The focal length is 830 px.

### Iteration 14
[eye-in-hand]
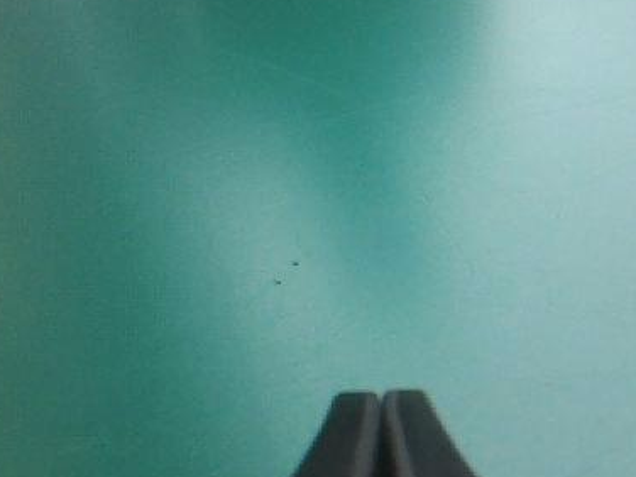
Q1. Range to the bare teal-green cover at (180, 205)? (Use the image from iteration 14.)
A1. Roughly 43.4 cm from the viewpoint.


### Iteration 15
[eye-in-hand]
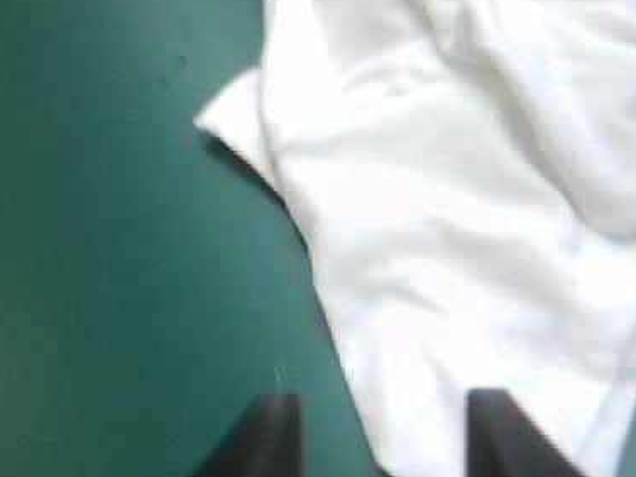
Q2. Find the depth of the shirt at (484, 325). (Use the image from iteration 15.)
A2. Its depth is about 25.7 cm.


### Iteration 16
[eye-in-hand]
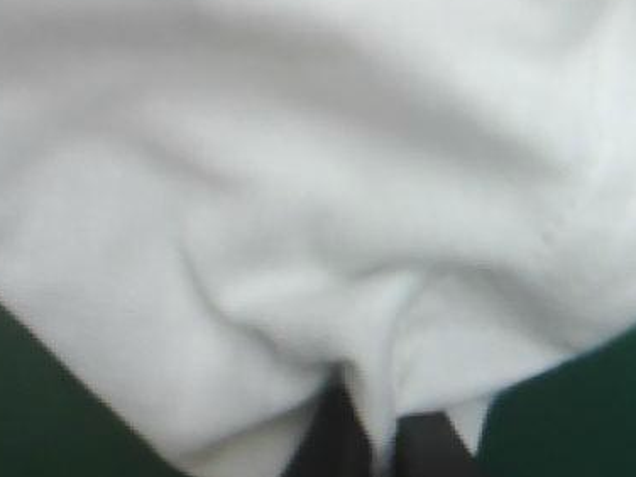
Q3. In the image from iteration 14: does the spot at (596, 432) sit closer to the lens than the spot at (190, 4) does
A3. yes

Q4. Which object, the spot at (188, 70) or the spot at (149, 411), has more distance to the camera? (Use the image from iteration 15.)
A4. The spot at (188, 70) is further.


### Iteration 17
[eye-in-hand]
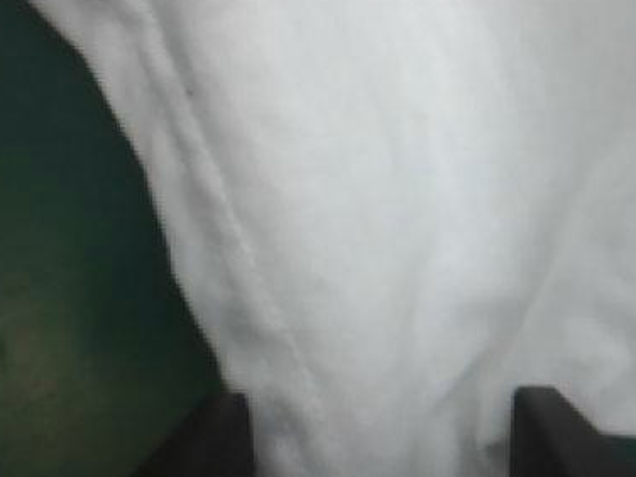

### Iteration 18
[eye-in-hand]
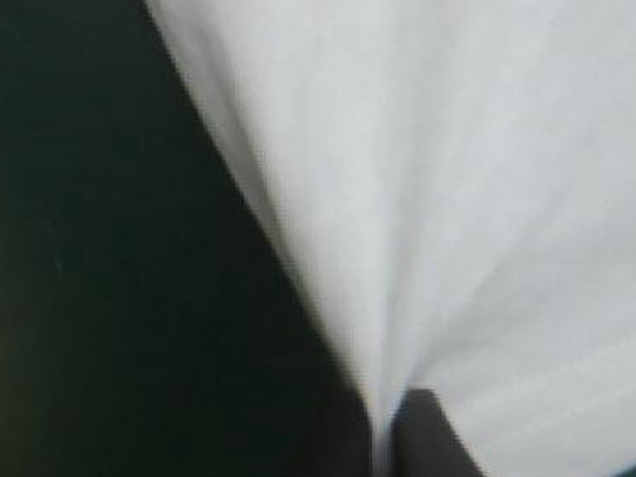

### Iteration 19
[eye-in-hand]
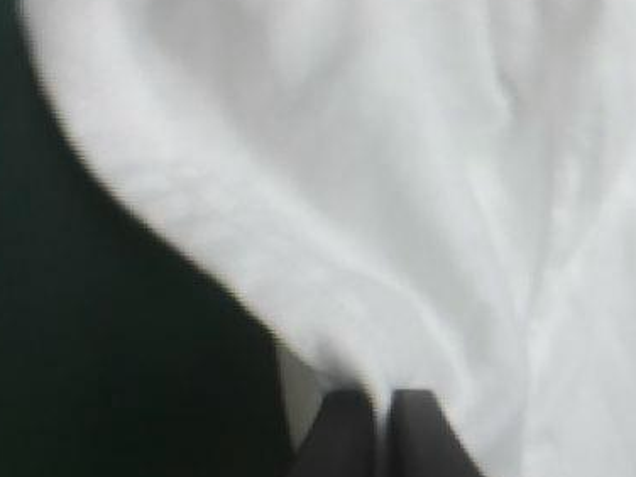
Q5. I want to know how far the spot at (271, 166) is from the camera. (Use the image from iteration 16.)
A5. Estimated at 10.2 cm.

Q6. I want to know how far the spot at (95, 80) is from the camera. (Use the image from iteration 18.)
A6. Looks like 16.4 cm.

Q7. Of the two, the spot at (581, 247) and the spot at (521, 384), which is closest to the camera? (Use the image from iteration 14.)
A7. Closer: the spot at (521, 384)

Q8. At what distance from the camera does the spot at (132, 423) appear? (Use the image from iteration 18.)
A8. Approximately 17.4 cm.

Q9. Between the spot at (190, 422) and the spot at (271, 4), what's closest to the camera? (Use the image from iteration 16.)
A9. That would be the spot at (271, 4).

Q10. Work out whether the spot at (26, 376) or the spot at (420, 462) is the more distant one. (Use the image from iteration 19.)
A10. I'd go with the spot at (26, 376).

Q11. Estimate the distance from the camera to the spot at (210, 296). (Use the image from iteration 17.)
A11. Its depth is about 12.1 cm.

